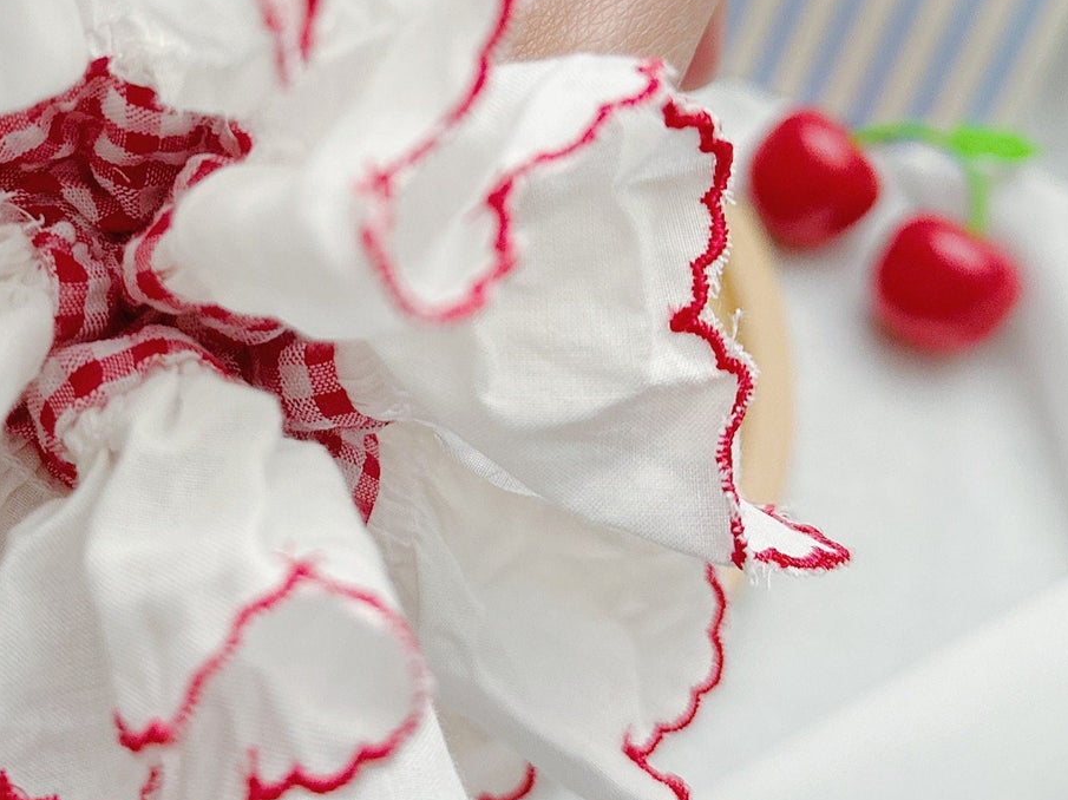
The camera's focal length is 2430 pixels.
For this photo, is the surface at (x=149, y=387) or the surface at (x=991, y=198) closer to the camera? The surface at (x=149, y=387)
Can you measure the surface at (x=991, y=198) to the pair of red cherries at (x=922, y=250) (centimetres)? Around 2.8 centimeters
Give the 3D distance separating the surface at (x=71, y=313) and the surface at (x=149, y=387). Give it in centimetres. Around 0.9 centimeters
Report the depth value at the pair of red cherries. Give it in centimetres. Around 34.1 centimeters
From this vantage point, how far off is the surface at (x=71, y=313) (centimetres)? Around 17.2 centimeters
